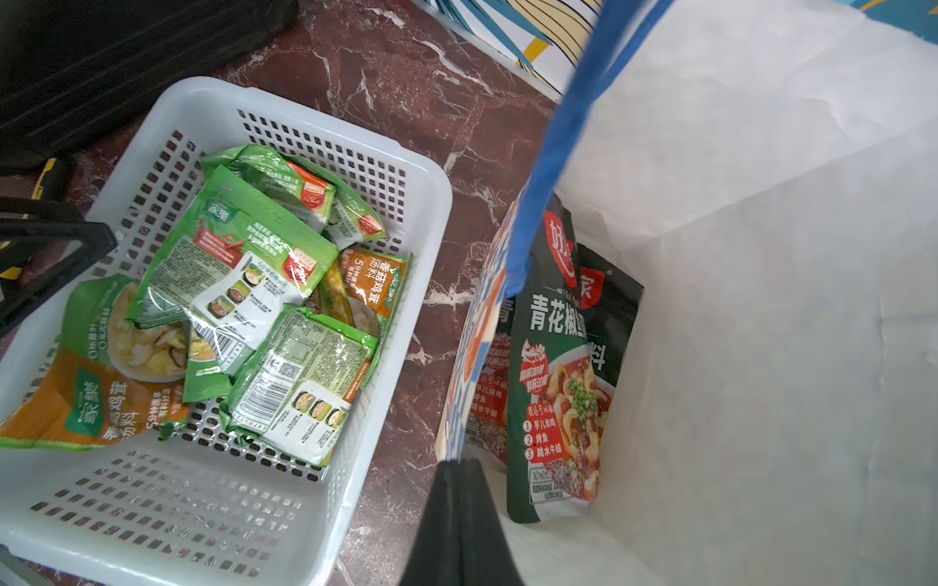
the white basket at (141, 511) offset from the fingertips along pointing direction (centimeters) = 10
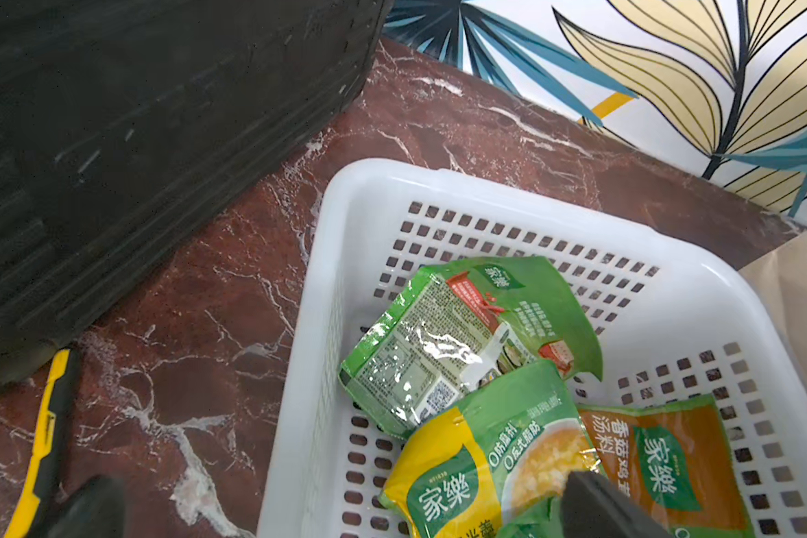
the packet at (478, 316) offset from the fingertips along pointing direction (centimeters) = 18
